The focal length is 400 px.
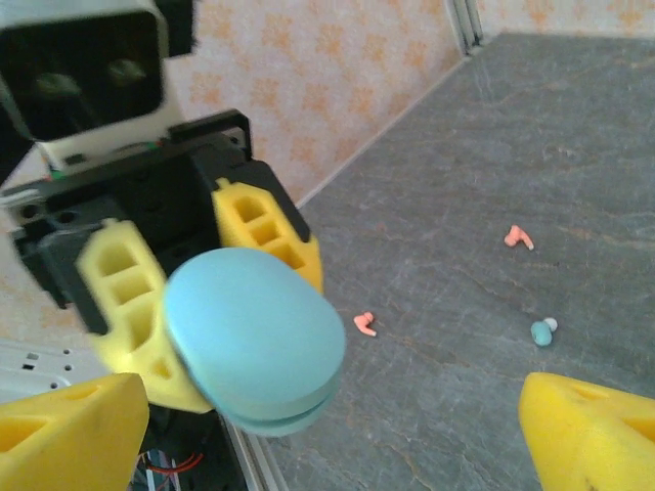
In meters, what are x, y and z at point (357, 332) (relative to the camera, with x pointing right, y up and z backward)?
(0.030, -0.105, -0.464)

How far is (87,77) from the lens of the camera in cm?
10.7

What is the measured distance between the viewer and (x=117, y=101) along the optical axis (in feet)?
0.387

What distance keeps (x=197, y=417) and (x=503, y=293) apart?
360mm

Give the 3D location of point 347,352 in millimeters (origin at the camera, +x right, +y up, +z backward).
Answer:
(18, -125, -454)

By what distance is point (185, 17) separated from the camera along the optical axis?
12.4 centimetres

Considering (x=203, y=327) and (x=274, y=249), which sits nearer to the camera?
(x=203, y=327)

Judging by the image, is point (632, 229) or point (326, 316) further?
point (632, 229)

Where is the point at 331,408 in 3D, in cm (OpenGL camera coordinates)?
(-0.1, -17.6, -42.0)

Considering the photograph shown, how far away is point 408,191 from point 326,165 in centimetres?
24.9

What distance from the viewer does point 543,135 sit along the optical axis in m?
0.513

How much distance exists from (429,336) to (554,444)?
34.7cm

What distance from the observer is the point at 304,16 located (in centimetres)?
63.8

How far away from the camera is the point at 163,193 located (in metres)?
0.157

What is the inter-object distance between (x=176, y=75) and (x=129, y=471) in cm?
61.0

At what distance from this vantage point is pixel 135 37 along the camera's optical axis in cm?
10.6

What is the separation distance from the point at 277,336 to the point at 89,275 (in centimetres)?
6.2

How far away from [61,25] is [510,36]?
2.568 feet

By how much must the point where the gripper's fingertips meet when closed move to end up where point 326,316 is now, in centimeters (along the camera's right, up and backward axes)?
(-0.2, 1.4, -2.1)

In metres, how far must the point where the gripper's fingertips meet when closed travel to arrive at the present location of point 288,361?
0.016

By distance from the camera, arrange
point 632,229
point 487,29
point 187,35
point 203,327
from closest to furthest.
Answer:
1. point 203,327
2. point 187,35
3. point 632,229
4. point 487,29

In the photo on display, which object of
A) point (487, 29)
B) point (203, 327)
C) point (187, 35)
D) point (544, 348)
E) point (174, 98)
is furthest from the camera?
point (487, 29)

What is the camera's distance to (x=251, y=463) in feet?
1.387

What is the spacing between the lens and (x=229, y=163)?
0.155 meters

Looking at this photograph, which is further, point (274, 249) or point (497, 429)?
point (497, 429)

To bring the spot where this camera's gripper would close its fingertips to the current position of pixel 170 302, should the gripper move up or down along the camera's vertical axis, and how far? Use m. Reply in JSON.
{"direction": "up", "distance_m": 0.018}

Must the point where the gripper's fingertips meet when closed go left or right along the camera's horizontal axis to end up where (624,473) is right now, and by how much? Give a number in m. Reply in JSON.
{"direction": "right", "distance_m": 0.045}
